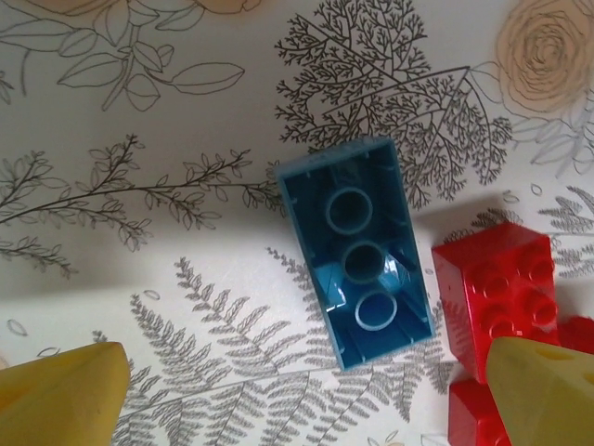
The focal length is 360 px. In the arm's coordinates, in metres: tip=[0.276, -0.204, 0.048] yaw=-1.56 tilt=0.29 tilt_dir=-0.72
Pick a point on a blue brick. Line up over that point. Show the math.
Blue brick: pixel (357, 251)
Going straight down, the gripper lands at: (287, 299)
Offset right in the picture ≈ 0.018 m
Offset up in the picture ≈ 0.023 m
Picture right, in the arm's axes = (cos(yaw), sin(yaw)) = (cos(-1.56), sin(-1.56)) = (0.011, -1.000)
Picture up, in the arm's axes = (-sin(yaw), cos(yaw)) = (1.000, 0.011)
Move = offset right * picture right + offset up * picture up = 0.018 * (0.011, -1.000) + 0.023 * (1.000, 0.011) = (0.023, -0.018) m
Target = tip + move = (0.276, -0.204) + (0.023, -0.018) = (0.299, -0.222) m
Distance to move = sqrt(0.023^2 + (-0.018)^2) = 0.029 m
Lined up before moving (within 0.02 m)? 0.029 >= 0.02, so no
